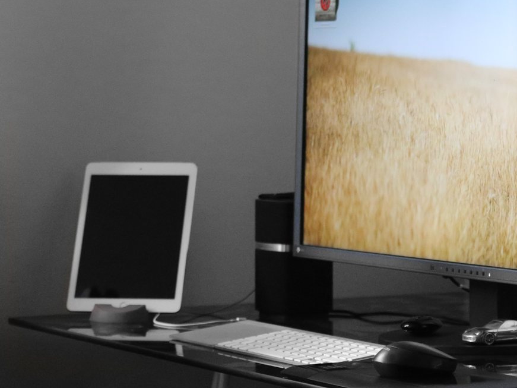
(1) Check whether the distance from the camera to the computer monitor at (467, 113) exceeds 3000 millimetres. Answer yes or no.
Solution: no
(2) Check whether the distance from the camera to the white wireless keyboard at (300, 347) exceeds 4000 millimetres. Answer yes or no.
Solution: no
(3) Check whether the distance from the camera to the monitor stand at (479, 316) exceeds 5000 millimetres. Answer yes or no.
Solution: no
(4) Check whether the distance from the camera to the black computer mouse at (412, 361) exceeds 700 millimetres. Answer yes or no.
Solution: yes
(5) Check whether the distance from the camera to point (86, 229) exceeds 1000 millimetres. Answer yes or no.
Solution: yes
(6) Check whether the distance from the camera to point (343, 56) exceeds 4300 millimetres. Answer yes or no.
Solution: no
